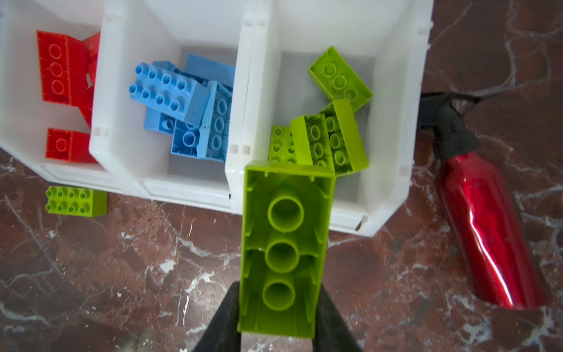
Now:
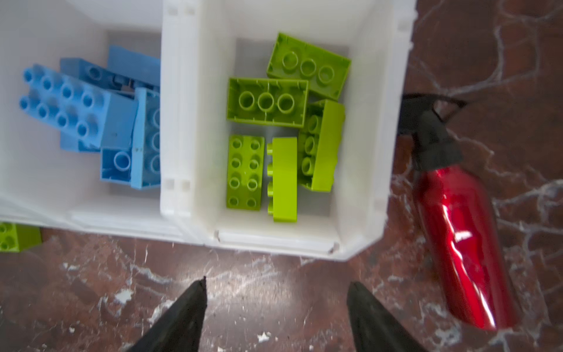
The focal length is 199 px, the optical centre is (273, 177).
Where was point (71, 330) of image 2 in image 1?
[118, 295]
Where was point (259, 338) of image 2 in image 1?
hidden
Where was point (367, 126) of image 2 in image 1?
[392, 111]
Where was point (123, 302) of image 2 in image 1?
[166, 271]
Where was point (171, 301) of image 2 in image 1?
[207, 274]
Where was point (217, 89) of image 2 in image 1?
[269, 85]
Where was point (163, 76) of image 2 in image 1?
[237, 69]
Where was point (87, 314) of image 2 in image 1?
[134, 280]
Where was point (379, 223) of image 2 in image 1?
[405, 187]
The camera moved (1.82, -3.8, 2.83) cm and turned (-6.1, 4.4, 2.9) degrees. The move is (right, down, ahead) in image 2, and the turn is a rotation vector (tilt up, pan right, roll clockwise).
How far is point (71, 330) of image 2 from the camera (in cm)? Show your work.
Same point in image 1: (118, 295)
Lens distortion: small, but non-square pixels can throw off triangulation
Depth by eye ≈ 22.6 cm
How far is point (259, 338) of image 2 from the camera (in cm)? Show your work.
Same point in image 1: hidden, so can't triangulate
Depth by eye ≈ 21.3 cm
